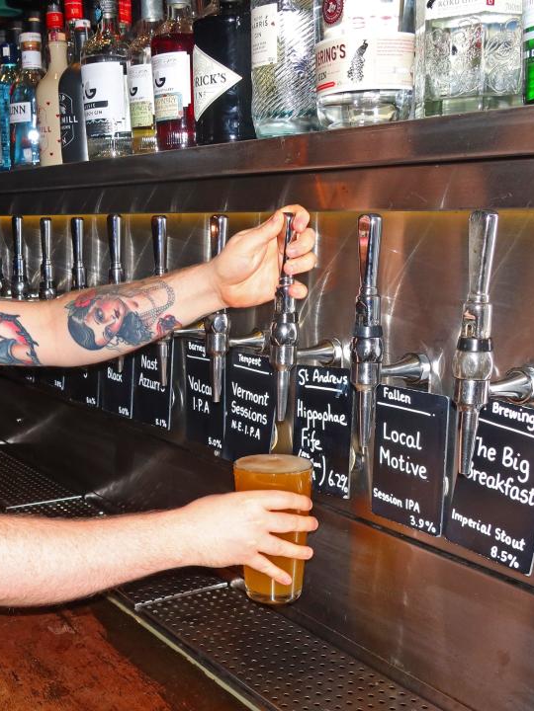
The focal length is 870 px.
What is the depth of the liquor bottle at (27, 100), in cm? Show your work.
Edges: (29, 31), (23, 167)
Real size ≈ 33.2 cm
Size in the image = √((29 − 23)² + (167 − 31)²) = 136 px
Distance = focal length × real size ÷ size in the image = 870 × 33.2 ÷ 136 = 212.4 cm
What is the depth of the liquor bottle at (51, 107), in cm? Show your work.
Edges: (56, 34), (50, 165)
Real size ≈ 30.2 cm
Size in the image = √((56 − 50)² + (165 − 34)²) = 131 px
Distance = focal length × real size ÷ size in the image = 870 × 30.2 ÷ 131 = 200.6 cm
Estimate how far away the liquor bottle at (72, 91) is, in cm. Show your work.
Edges: (75, 20), (74, 162)
Real size ≈ 30.1 cm
Size in the image = √((75 − 74)² + (162 − 20)²) = 142 px
Distance = focal length × real size ÷ size in the image = 870 × 30.1 ÷ 142 = 184.4 cm
